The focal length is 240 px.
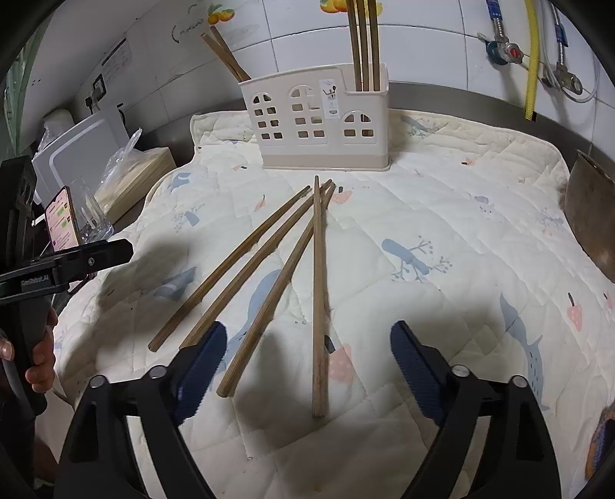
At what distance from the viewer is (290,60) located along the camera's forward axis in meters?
0.29

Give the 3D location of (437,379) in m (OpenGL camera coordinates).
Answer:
(0.044, -0.040, -0.064)

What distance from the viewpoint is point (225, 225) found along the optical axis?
237 millimetres

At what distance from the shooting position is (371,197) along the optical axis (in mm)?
227

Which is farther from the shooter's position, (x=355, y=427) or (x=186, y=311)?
(x=186, y=311)

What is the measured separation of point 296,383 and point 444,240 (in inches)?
6.11

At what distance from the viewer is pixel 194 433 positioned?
0.325 ft

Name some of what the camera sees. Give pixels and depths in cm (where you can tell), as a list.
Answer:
- phone (62, 219)
- holder (319, 119): 24.0 cm
- quilted cloth (461, 215): 18.9 cm
- glass (94, 219)
- metal bowl (594, 215)

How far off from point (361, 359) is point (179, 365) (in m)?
0.09

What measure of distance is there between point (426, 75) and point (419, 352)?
38.3 cm

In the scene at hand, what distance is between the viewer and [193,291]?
179mm

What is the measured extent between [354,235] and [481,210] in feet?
0.47

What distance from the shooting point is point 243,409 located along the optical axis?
0.11 m

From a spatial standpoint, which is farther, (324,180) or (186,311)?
(324,180)

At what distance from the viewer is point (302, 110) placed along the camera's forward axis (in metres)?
0.24

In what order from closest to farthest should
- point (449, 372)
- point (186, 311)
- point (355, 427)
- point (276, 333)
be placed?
point (449, 372)
point (355, 427)
point (276, 333)
point (186, 311)

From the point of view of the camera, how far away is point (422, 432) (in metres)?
0.09

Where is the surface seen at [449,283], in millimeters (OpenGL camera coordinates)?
(99, -16, -143)
